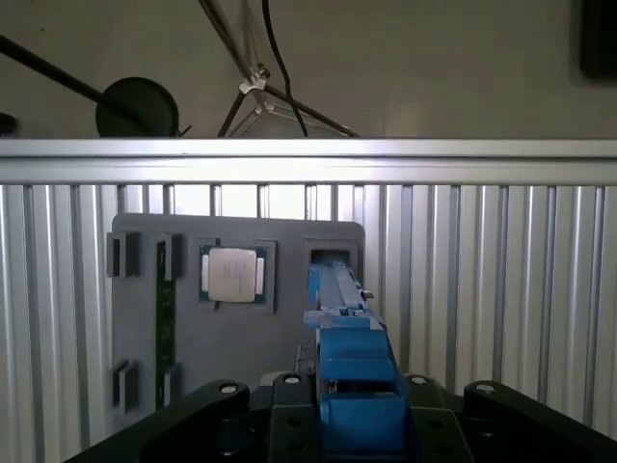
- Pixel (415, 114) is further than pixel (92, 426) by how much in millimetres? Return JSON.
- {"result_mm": 794}
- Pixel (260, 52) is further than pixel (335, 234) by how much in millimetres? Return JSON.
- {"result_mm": 800}
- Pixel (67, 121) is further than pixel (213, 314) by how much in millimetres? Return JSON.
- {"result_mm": 804}
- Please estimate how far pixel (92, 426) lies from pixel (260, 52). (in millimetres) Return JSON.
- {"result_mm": 1053}
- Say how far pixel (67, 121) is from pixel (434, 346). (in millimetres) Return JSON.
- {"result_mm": 1218}
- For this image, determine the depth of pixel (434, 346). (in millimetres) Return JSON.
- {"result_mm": 320}
